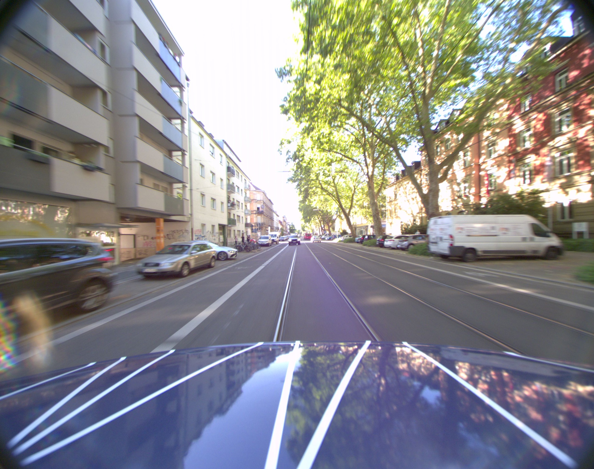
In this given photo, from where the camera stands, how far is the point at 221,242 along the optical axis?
30499 millimetres

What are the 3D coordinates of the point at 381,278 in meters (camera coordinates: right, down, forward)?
(3.04, 1.53, 7.61)

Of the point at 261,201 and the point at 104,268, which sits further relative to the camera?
the point at 261,201

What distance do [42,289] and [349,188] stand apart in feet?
165

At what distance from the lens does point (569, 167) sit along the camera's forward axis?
58.7 feet

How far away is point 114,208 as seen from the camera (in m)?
12.5

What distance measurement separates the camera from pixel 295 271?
9.52 m

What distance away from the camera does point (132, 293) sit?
6.79 m

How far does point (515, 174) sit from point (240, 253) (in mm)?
25588

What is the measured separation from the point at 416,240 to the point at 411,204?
24.9 meters

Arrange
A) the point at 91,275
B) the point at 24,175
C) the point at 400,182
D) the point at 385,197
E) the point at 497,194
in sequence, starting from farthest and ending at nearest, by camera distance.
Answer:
the point at 385,197 → the point at 400,182 → the point at 497,194 → the point at 24,175 → the point at 91,275

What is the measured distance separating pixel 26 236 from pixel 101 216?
136 inches

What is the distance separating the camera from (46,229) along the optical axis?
9.23m

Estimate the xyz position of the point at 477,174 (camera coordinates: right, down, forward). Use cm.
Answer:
(2063, -717, 2401)

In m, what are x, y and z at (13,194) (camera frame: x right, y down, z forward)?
(-11.06, -1.62, 8.09)

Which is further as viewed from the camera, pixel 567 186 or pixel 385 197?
pixel 385 197

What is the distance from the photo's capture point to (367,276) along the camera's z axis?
804cm

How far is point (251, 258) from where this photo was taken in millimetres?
17087

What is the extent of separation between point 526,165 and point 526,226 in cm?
1517

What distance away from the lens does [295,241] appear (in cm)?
3427

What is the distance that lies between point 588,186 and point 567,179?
4.71ft

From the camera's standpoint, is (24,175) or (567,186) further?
(567,186)

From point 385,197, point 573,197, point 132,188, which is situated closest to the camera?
point 132,188
